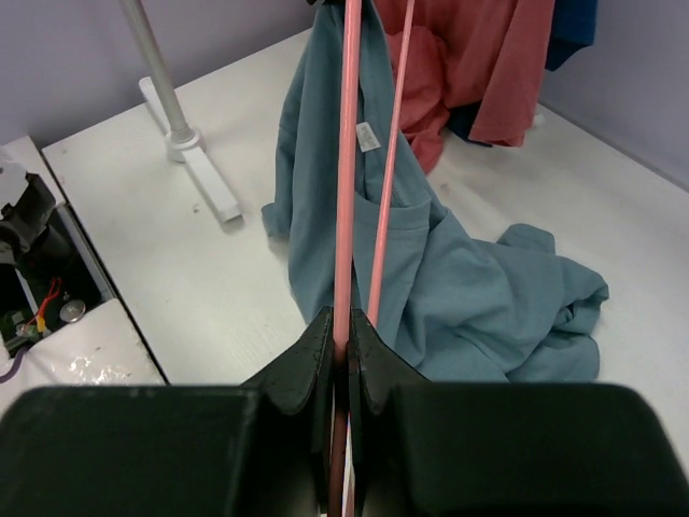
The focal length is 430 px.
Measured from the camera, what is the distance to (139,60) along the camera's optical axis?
0.73 metres

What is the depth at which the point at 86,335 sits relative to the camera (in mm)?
499

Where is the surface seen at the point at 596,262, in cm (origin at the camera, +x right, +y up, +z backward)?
(32.6, -0.7, -53.5)

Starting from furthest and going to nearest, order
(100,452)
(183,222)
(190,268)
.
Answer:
(183,222) → (190,268) → (100,452)

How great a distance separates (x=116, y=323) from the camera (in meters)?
0.51

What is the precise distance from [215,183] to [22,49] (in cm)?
35.1

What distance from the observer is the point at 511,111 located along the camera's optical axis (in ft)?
1.70

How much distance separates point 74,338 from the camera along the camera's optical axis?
0.50 meters

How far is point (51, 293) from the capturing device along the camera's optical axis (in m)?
0.52

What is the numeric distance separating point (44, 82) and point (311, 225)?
0.56m

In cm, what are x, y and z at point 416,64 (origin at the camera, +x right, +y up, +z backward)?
(11.3, 29.0, -63.5)

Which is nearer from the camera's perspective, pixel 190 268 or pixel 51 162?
pixel 190 268

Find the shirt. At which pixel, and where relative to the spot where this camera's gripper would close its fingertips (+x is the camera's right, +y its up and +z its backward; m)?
(474, 292), offset (0.140, -0.017, -0.295)

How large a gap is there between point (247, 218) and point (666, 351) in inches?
21.05

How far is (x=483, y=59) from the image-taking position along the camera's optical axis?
1.755 ft

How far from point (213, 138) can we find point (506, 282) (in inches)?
19.73

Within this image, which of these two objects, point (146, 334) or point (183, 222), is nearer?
point (146, 334)

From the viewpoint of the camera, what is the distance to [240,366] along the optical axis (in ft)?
1.56
